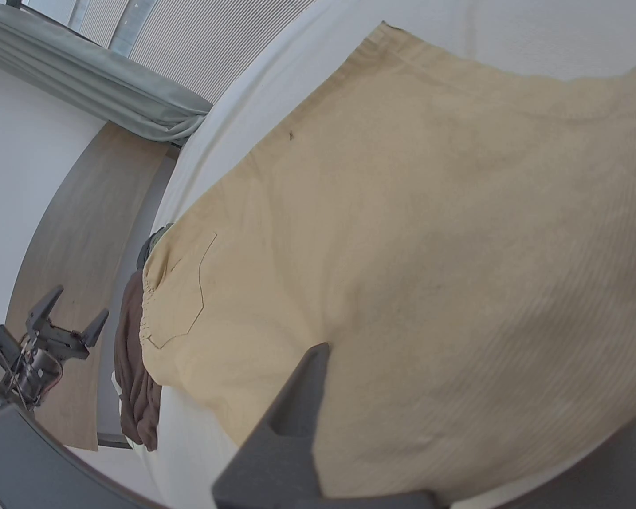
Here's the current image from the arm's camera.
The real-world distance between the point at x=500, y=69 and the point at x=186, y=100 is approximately 53.2 inches.
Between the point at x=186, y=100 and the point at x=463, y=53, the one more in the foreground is the point at x=463, y=53.
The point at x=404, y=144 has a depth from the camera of 4.1 inches.
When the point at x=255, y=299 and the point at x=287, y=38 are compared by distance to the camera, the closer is the point at x=255, y=299.
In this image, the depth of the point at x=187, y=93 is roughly 36.4 inches.
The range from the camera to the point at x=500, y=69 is 3.2 inches.
